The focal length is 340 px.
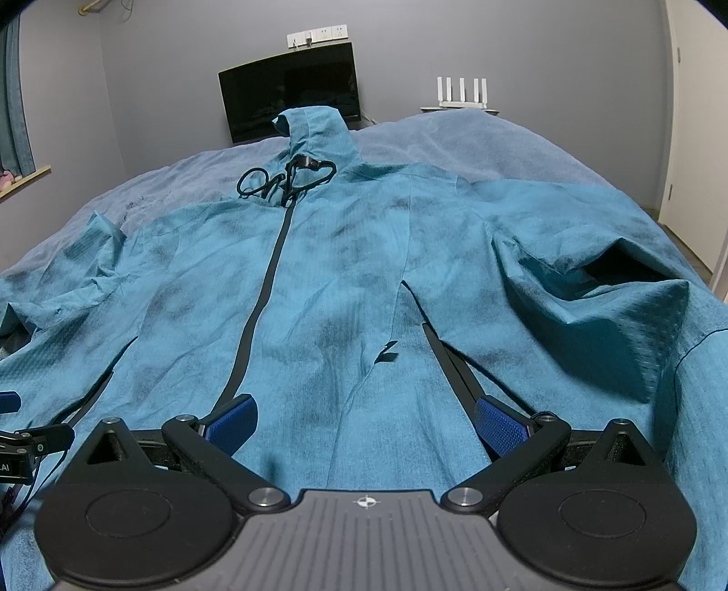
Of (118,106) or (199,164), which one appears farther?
(118,106)

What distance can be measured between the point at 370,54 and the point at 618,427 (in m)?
2.248

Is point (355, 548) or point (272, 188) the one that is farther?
point (272, 188)

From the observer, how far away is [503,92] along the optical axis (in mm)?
1678

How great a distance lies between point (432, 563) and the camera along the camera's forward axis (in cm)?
4.1

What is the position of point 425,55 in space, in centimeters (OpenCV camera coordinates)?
(33.0, -160.6, 159.0)

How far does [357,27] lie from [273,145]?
140.9cm

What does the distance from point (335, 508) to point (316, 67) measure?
2.189m

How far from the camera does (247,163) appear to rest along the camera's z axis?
745 mm

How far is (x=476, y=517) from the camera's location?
5.1 centimetres

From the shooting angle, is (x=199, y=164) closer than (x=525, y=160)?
No

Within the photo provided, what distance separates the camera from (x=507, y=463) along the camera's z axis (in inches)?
2.72

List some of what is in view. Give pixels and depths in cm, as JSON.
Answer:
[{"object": "dark monitor", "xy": [291, 100], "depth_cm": 170.7}, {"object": "black drawcords", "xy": [289, 178], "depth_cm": 48.5}]

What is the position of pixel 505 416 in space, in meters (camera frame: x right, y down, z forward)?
(0.045, 0.033, 0.104)

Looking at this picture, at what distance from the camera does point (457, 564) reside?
40 mm

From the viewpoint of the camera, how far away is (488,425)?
11.8 cm

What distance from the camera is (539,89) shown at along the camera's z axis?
1622mm

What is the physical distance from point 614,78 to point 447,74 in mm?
1268
